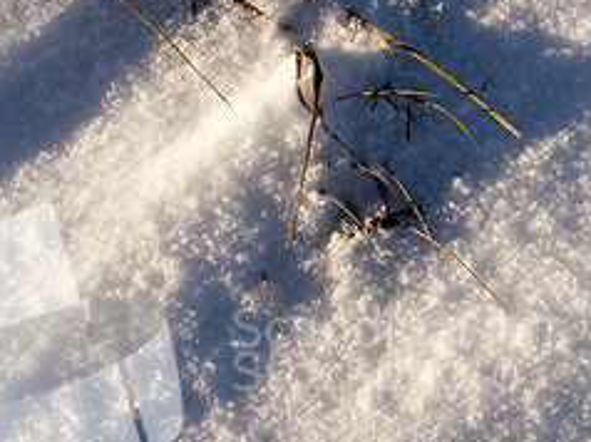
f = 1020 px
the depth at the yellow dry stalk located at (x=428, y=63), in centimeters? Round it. Somewhere near 47 centimeters.
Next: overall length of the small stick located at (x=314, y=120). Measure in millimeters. around 88 millimeters
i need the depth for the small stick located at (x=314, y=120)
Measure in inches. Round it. 18 inches, roughly.
